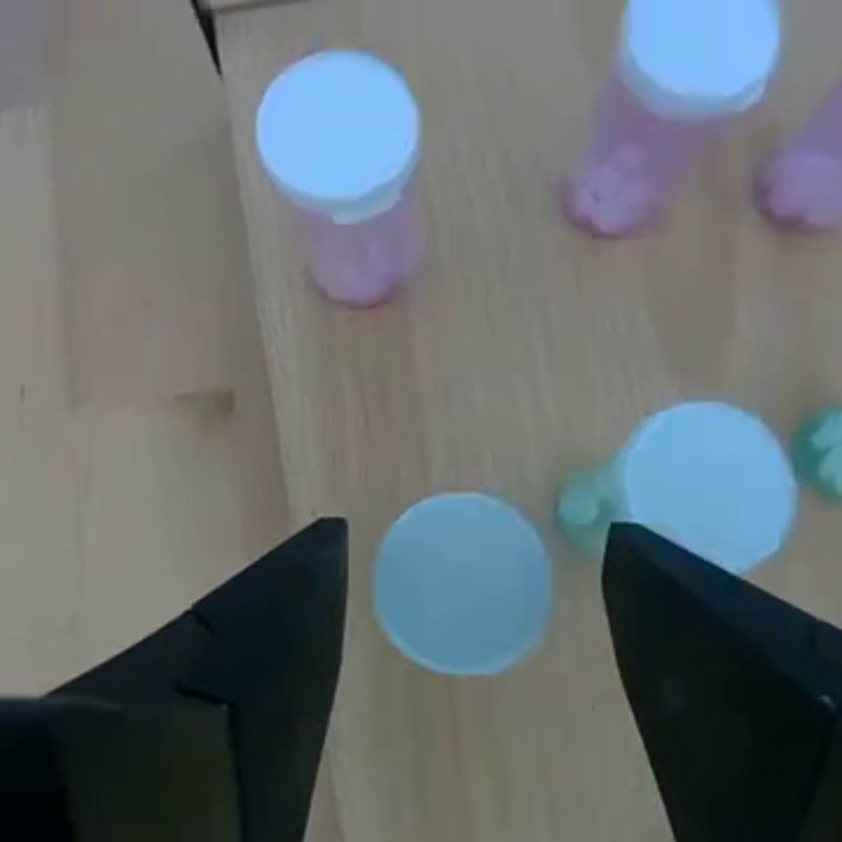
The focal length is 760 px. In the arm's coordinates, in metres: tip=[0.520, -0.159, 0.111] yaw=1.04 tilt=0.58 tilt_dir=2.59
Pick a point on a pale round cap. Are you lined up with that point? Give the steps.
Pale round cap: pixel (464, 597)
Where the gripper would land: (479, 560)
Error right in the image ≈ -0.002 m
Error up in the image ≈ -0.005 m
Image right, in the arm's axes = (cos(yaw), sin(yaw)) = (cos(1.04), sin(1.04)) = (0.506, 0.862)
Image up, in the arm's axes = (-sin(yaw), cos(yaw)) = (-0.862, 0.506)
Move = error right * image right + error up * image up = -0.002 * (0.506, 0.862) + (-0.005) * (-0.862, 0.506) = (0.003, -0.004) m
New position = tip + move = (0.520, -0.159) + (0.003, -0.004) = (0.523, -0.163) m
Length of the move = sqrt(0.003^2 + (-0.004)^2) = 0.005 m
Lined up (within 0.02 m)? 0.005 < 0.02, so yes
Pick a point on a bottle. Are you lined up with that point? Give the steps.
Bottle: pixel (340, 115)
Where the gripper would land: (479, 560)
Error right in the image ≈ -0.021 m
Error up in the image ≈ 0.072 m
Image right, in the arm's axes = (cos(yaw), sin(yaw)) = (cos(1.04), sin(1.04)) = (0.506, 0.862)
Image up, in the arm's axes = (-sin(yaw), cos(yaw)) = (-0.862, 0.506)
Move = error right * image right + error up * image up = -0.021 * (0.506, 0.862) + 0.072 * (-0.862, 0.506) = (-0.073, 0.018) m
New position = tip + move = (0.520, -0.159) + (-0.073, 0.018) = (0.447, -0.141) m
Length of the move = sqrt((-0.073)^2 + 0.018^2) = 0.075 m
Lined up (within 0.02 m)? 0.075 >= 0.02, so no
